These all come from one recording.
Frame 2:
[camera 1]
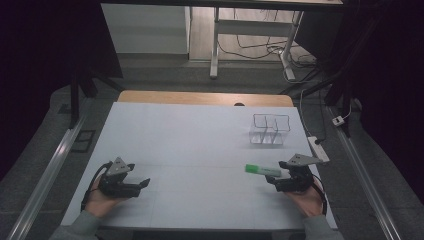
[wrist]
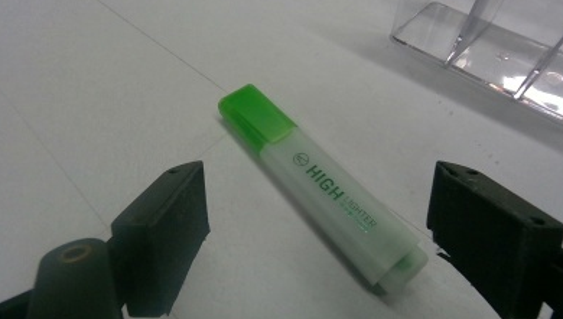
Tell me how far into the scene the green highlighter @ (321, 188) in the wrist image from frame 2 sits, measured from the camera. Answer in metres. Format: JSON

{"value_m": 0.13}

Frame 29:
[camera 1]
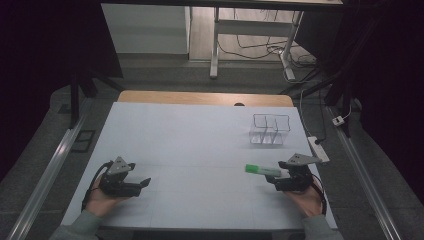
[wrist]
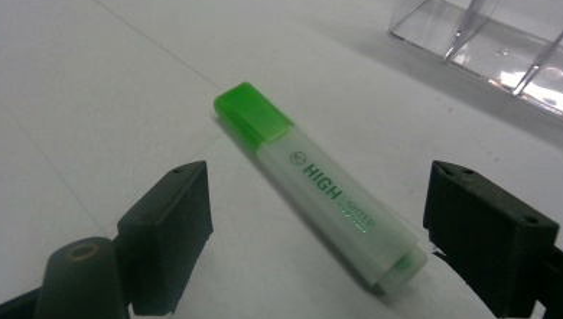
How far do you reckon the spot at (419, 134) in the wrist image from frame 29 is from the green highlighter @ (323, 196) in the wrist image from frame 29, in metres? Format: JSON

{"value_m": 0.07}

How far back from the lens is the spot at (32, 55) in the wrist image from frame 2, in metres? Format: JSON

{"value_m": 0.22}

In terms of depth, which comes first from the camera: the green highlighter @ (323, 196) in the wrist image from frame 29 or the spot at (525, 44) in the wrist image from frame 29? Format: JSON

{"value": "green highlighter @ (323, 196) in the wrist image from frame 29"}

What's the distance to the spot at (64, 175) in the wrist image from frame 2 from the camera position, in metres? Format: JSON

{"value_m": 0.16}

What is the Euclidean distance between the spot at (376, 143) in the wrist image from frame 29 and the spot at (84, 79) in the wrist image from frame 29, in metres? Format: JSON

{"value_m": 0.18}

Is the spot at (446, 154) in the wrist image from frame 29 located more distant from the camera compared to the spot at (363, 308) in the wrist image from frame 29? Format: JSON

{"value": true}

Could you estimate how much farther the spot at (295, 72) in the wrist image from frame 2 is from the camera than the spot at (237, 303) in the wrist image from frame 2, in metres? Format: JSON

{"value_m": 0.07}

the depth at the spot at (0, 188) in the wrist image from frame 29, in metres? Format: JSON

{"value_m": 0.16}

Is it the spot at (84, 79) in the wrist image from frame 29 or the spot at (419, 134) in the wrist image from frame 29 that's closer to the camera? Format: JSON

{"value": "spot at (419, 134) in the wrist image from frame 29"}

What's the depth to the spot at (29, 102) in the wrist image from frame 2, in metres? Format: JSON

{"value_m": 0.19}

